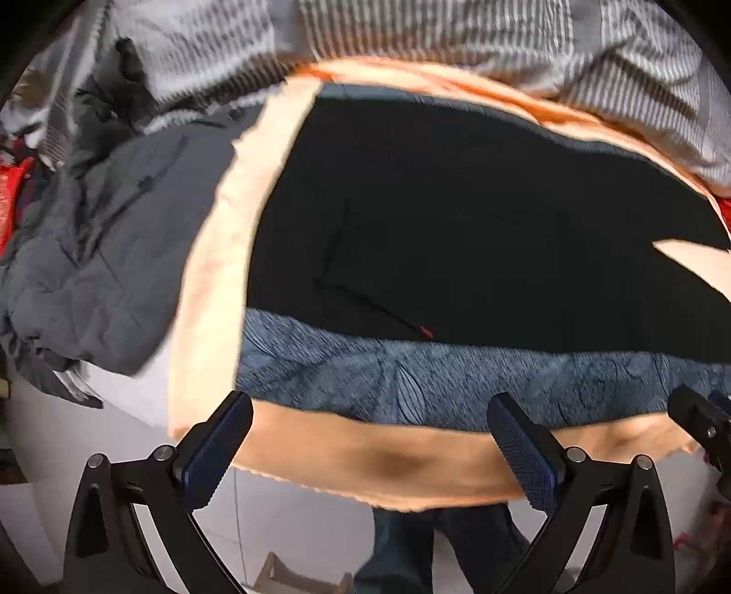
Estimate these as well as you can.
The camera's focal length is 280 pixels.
Kindly provide the distance between the point at x=376, y=330 and the point at x=522, y=147.
A: 131 millimetres
B: 65 millimetres
C: 262 millimetres
Answer:
C
Which object, the point at x=291, y=394 or the point at x=522, y=147, has more distance to the camera?
A: the point at x=291, y=394
B: the point at x=522, y=147
Answer:
B
What's the range from the camera to the point at x=416, y=294?
A: 197 millimetres
B: 110 millimetres
Answer:
A
Report the depth difference of the point at x=553, y=187 with respect to the point at x=376, y=330.
A: 57 millimetres
B: 36 millimetres
Answer:
B
Distance of the point at x=185, y=356 from the lens?
A: 217 millimetres
B: 143 millimetres
Answer:
A
distance from camera to the point at x=515, y=302?
A: 960 millimetres
B: 436 millimetres
C: 198 millimetres
Answer:
C
